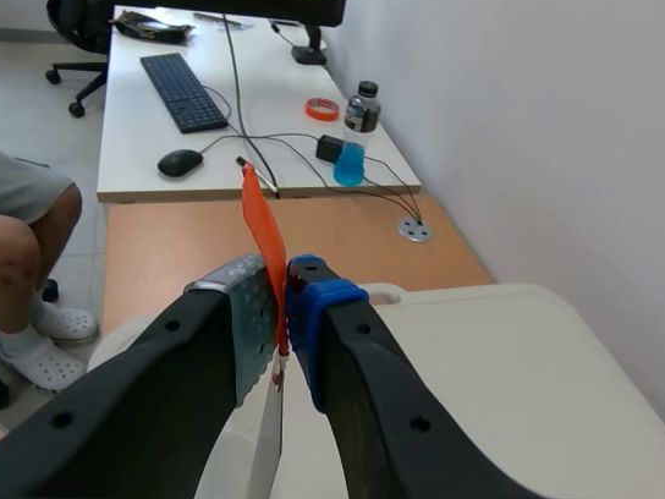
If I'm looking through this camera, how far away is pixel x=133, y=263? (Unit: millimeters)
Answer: 797mm
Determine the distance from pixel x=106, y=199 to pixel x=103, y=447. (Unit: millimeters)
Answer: 951mm
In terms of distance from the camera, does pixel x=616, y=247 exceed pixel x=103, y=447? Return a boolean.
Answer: true
